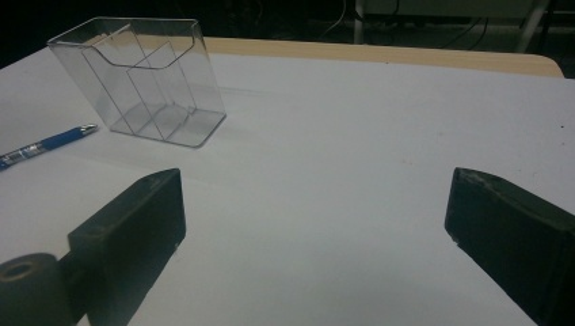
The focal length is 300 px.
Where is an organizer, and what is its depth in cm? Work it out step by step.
Position in the image: (132, 57)
Edges: (75, 80), (216, 83)
Size in the image = sqrt((216 - 75)**2 + (83 - 80)**2) = 141 px
Real size ~ 13.2 cm
Depth = focal length * real size / size in the image = 300 * 13.2 / 141 = 28.1 cm
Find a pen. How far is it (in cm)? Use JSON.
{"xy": [30, 151], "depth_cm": 30.5}
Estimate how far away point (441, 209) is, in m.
0.21
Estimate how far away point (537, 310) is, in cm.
6.3
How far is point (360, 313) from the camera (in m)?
0.17
